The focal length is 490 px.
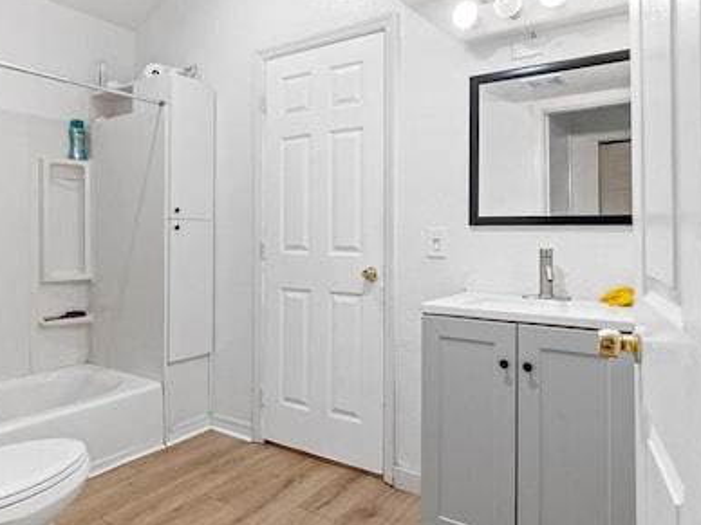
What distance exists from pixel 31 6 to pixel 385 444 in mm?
3107

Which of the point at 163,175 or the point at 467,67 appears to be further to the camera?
the point at 163,175

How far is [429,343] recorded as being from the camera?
1757 millimetres

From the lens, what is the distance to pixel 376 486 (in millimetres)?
2318

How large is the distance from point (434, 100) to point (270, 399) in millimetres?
1767

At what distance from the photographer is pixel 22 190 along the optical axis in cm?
270

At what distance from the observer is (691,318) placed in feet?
1.79

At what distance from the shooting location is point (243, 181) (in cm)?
281

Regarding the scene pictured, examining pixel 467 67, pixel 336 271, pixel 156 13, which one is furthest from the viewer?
pixel 156 13

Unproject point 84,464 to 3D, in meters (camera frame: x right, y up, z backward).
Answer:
(-0.89, -0.67, -1.60)

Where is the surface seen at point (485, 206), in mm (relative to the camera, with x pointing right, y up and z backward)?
(546, 234, -2060)

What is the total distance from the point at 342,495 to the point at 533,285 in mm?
1229

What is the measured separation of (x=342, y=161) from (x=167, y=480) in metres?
1.75

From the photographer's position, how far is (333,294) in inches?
98.7

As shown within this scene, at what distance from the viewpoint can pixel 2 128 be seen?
2.60 m

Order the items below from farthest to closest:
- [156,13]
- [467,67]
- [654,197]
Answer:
[156,13] → [467,67] → [654,197]

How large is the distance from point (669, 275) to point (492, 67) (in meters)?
1.58

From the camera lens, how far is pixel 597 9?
168 centimetres

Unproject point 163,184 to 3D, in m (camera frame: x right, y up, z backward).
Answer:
(-1.05, 0.44, -2.67)

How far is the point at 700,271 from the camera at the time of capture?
509 millimetres

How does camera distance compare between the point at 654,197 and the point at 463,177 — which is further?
the point at 463,177

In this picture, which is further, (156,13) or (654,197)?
(156,13)

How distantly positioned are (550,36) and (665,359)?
158cm
